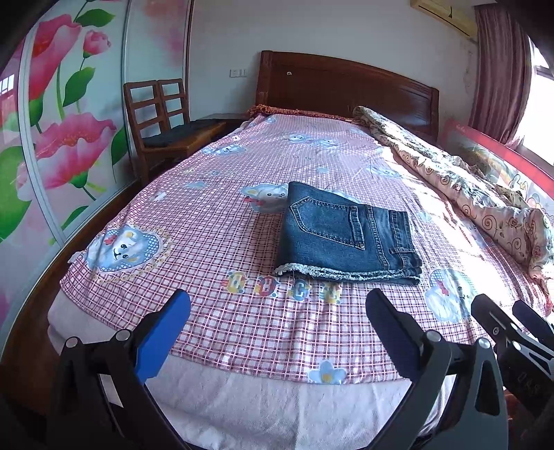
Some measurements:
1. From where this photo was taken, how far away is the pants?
~36.3 cm.
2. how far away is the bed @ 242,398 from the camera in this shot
~18.5 cm.
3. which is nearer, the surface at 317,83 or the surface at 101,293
The surface at 101,293.
